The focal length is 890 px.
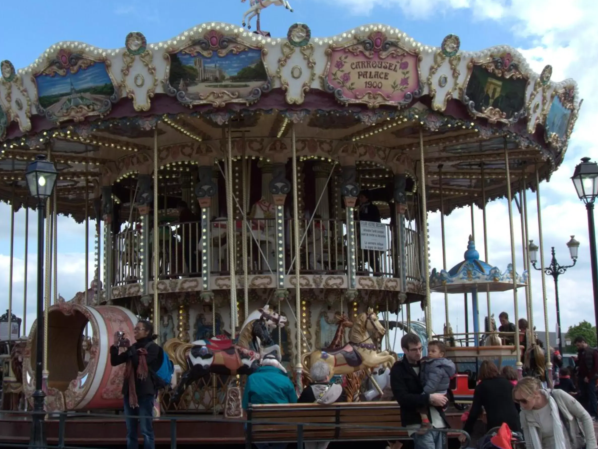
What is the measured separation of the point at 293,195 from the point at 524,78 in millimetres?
4786

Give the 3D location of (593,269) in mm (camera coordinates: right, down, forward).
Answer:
(4014, 612, 12319)

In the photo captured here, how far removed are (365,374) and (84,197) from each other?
1182 cm

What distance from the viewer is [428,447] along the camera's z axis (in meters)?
8.55

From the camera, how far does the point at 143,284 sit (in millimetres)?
17463

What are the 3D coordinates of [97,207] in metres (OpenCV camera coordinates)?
(-4.67, -0.39, 20.53)

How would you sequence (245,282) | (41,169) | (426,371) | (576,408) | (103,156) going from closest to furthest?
(576,408), (426,371), (41,169), (245,282), (103,156)

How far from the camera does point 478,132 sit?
16789 mm

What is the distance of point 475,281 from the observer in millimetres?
18644

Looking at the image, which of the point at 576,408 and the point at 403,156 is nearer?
the point at 576,408

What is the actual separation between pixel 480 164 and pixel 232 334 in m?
8.14

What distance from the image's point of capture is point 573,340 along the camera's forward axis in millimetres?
19117

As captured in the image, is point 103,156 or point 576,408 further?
point 103,156

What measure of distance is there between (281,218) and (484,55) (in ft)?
15.4

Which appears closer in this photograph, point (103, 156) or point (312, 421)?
point (312, 421)

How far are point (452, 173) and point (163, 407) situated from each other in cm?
961

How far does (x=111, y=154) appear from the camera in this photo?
18869 millimetres

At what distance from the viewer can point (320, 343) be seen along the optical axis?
57.3 ft

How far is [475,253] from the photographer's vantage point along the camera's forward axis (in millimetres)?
19198

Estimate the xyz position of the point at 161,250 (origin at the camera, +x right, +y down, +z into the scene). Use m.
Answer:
(-2.85, 0.54, 18.33)

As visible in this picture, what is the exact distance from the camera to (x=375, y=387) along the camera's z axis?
45.1 feet

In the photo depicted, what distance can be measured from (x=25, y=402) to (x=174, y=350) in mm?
3302

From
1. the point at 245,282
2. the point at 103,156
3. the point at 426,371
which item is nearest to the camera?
the point at 426,371
